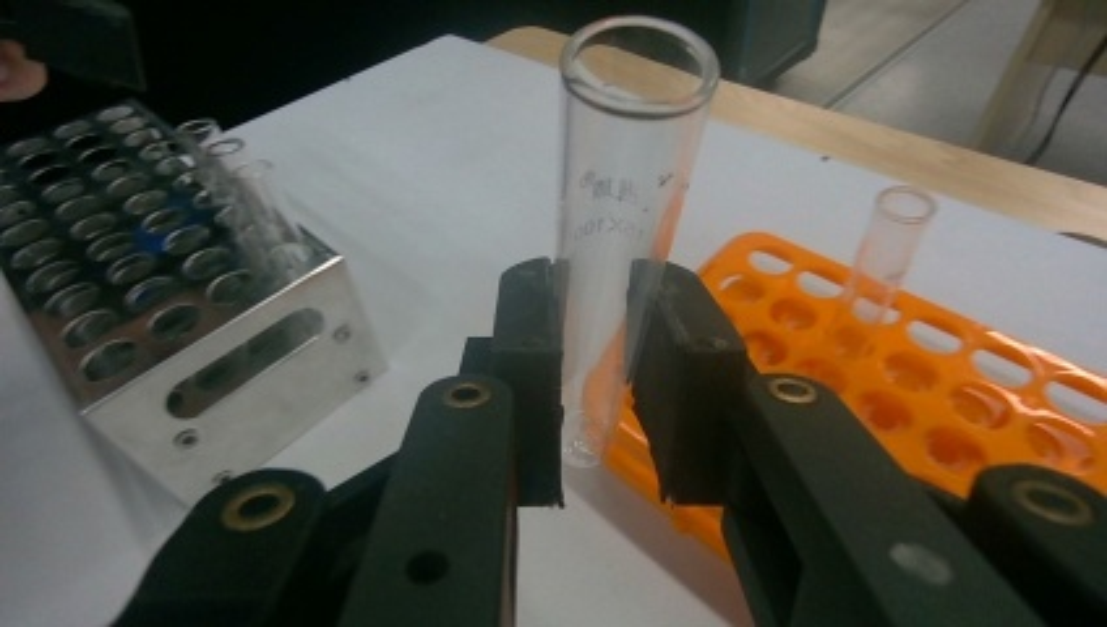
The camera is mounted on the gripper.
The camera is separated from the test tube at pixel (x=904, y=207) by 0.160 meters.
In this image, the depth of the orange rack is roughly 0.192 meters.
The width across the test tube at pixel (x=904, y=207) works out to 0.015 meters.
